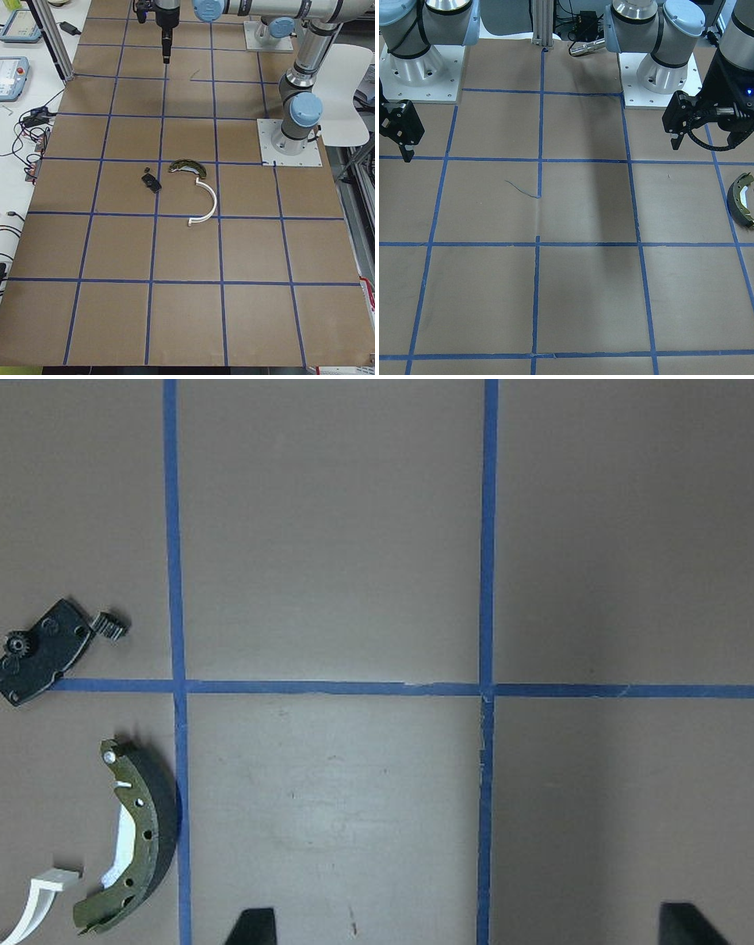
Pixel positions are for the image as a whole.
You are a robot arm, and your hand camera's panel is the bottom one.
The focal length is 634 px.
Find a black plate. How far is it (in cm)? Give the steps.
Pixel: (39, 649)
Edge pixels: (36, 623), (69, 669)
Span in pixels = √((69 - 36)² + (669 - 623)²) = 57 px
True span ≈ 4.2 cm
Distance = focal length · true span / span in pixels = 634 · 4.2 / 57 = 46.7 cm
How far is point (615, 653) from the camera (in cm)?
47.1
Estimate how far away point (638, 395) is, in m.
0.442
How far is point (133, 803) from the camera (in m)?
0.479
